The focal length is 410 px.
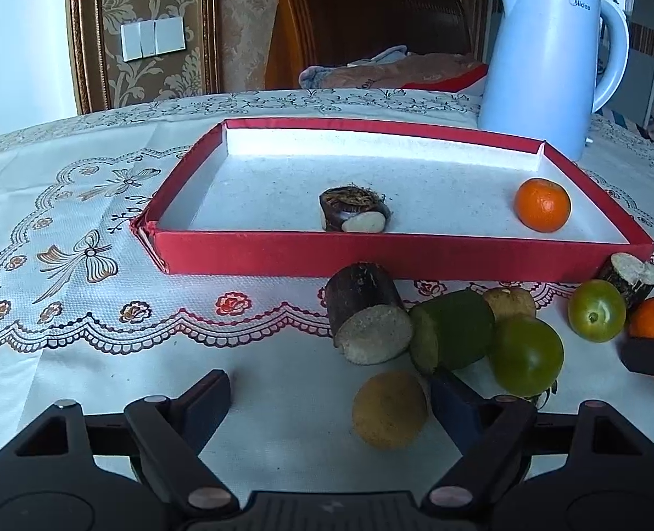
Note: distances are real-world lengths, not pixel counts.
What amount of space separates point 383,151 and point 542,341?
10.11 inches

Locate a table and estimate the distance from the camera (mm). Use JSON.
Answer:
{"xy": [61, 364], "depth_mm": 163}

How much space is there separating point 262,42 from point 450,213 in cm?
112.7

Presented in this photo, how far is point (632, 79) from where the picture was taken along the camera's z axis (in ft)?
8.041

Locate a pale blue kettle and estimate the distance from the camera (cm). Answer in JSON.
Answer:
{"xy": [547, 62], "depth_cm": 38.5}

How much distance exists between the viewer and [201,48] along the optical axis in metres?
0.932

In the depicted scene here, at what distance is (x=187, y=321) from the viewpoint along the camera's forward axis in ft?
0.635

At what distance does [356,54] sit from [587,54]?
111.5 cm

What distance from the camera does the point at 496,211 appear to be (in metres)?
0.296

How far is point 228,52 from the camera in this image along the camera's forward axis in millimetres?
1062

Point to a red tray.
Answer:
(391, 257)

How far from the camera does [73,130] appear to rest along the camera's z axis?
0.485 metres

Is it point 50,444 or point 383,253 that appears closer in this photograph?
point 50,444

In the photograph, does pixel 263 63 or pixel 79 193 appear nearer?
pixel 79 193

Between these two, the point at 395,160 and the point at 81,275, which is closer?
the point at 81,275

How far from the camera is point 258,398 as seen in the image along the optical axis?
0.522 feet

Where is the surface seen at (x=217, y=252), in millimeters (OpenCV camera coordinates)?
(-56, -7, 206)

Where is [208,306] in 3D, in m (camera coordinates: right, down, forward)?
(-0.061, 0.020, 0.204)

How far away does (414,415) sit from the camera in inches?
5.32
